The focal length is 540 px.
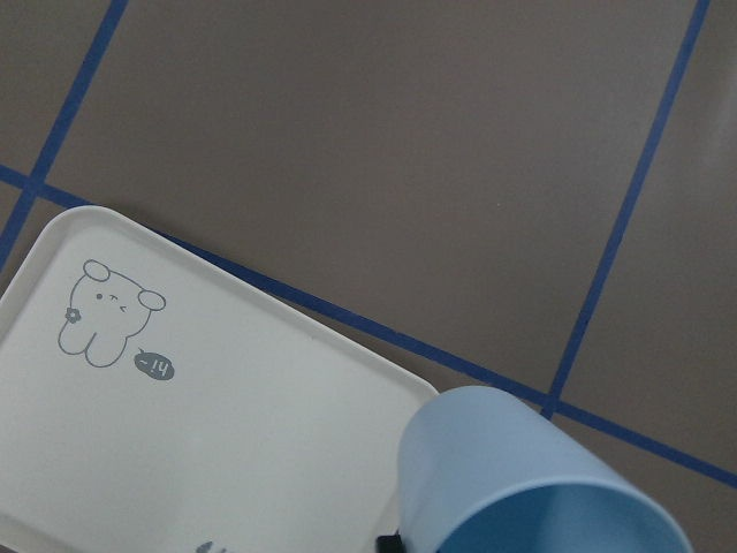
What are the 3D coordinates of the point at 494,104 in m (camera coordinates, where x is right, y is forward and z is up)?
(0.095, 0.408, 0.133)

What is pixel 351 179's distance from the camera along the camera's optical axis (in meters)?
0.391

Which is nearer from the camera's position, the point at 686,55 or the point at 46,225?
the point at 46,225

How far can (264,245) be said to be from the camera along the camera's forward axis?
381 mm

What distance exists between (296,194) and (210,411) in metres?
0.164

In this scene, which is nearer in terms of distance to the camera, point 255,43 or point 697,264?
point 255,43

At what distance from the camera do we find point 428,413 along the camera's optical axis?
0.628 ft

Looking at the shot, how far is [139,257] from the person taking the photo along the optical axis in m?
0.366

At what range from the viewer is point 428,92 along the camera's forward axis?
40.1cm

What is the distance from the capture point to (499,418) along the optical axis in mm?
172

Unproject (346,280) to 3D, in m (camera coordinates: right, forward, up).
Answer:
(-0.017, 0.389, -0.001)

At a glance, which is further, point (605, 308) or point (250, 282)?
point (605, 308)

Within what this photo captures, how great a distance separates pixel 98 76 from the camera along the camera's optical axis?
1.205ft

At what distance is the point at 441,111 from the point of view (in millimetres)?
402

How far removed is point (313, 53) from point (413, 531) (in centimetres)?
34.0

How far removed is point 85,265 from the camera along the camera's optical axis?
36.1 centimetres

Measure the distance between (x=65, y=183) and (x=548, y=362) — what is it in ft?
1.212

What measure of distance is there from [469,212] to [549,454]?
271 millimetres

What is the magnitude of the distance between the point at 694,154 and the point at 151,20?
16.79 inches

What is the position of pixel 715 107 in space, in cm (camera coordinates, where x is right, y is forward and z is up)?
(28.2, 43.4, 14.0)

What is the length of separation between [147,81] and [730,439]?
522mm
